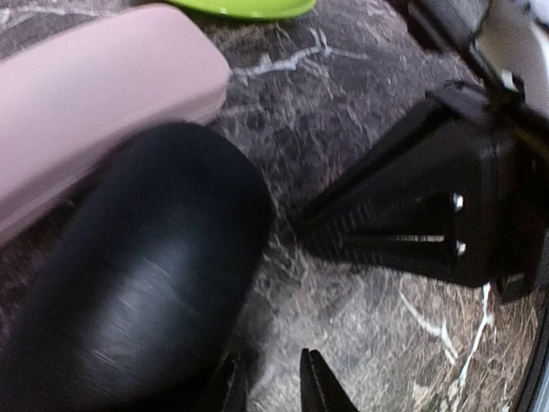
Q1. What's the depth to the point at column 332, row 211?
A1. 116 mm.

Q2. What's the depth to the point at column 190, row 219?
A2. 85 mm.

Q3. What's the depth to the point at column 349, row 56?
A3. 206 mm.

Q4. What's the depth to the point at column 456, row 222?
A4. 94 mm.

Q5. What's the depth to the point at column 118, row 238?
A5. 75 mm.

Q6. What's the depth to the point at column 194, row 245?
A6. 83 mm.

